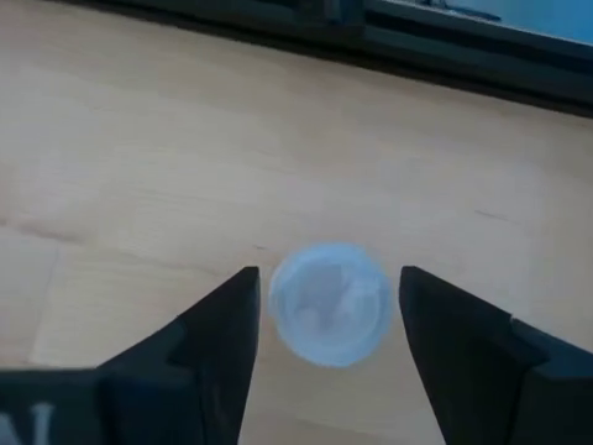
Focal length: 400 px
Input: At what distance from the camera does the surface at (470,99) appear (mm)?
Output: Depth: 177 millimeters.
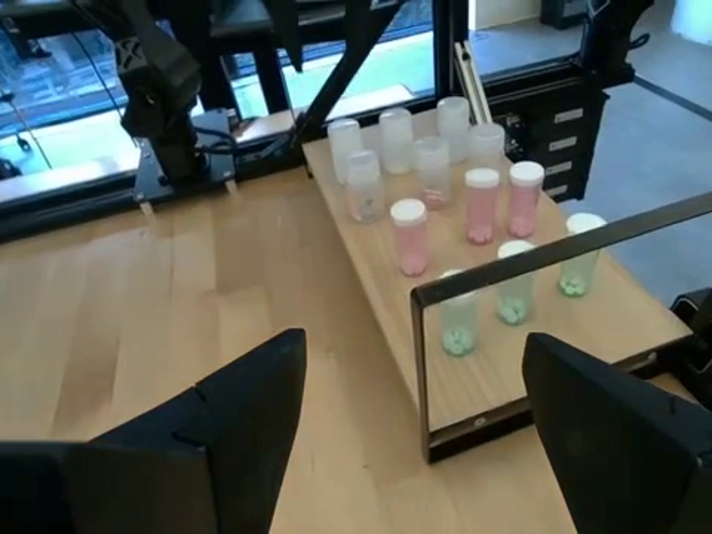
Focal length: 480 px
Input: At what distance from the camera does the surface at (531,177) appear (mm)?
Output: Depth: 375 millimeters.
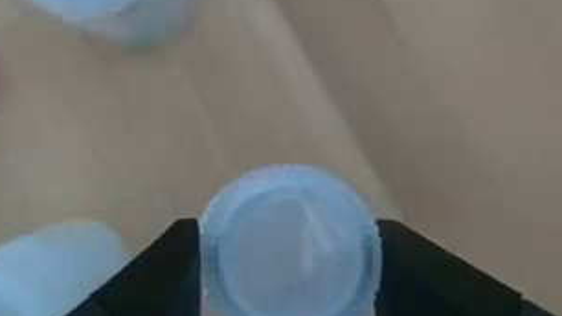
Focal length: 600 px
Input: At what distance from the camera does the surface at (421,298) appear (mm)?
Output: Depth: 86 millimeters.
